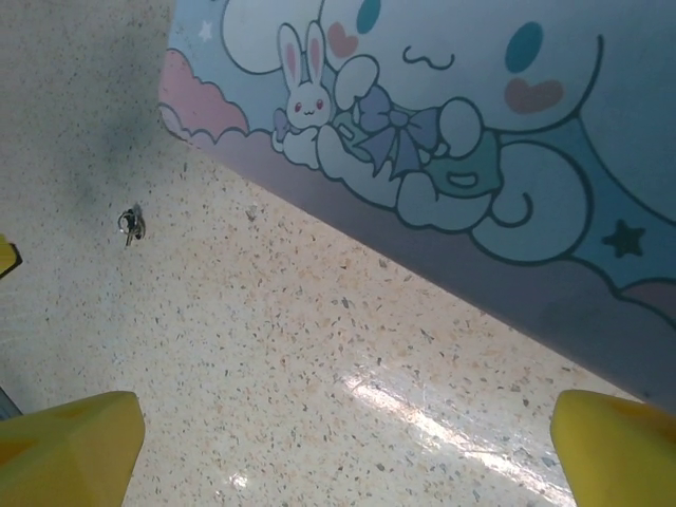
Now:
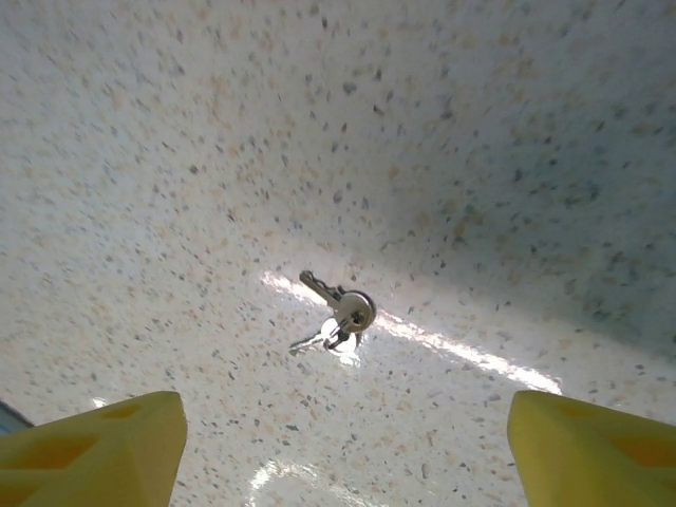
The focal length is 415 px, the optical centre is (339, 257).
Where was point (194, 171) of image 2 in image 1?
[382, 469]
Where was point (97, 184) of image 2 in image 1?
[282, 441]
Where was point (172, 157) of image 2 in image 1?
[360, 450]
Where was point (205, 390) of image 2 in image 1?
out of view
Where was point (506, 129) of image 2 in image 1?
out of view
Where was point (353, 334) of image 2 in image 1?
out of view
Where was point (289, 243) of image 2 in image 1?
out of view
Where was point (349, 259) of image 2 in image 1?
out of view
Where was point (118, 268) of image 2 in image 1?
out of view
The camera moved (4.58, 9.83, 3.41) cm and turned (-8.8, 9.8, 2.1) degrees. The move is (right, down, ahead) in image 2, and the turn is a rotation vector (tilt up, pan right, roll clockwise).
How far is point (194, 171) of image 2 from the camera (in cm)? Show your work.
Match in image 1: (382, 469)
Lens distortion: small
Corrected for the turn = (382, 469) rotated by (8.8, -9.8, -2.1) degrees = (316, 393)
Shift in y = 393 - 171 = 222 px
Pixels from centre = 393 - 257 = 136 px
Depth = (focal length · move down - pixels from centre · move ahead) / shift = (415 · 9.83 - 136 · 3.41) / 222 = (4079.45 - 463.76) / 222 = 3615.69 / 222 = 16.3 cm
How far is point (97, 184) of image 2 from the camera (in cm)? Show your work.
Match in image 1: (282, 441)
Lens distortion: small
Corrected for the turn = (282, 441) rotated by (8.8, -9.8, -2.1) degrees = (218, 377)
Shift in y = 377 - 184 = 193 px
Pixels from centre = 377 - 257 = 120 px
Depth = (focal length · move down - pixels from centre · move ahead) / shift = (415 · 9.83 - 120 · 3.41) / 193 = (4079.45 - 409.2) / 193 = 3670.25 / 193 = 19.0 cm
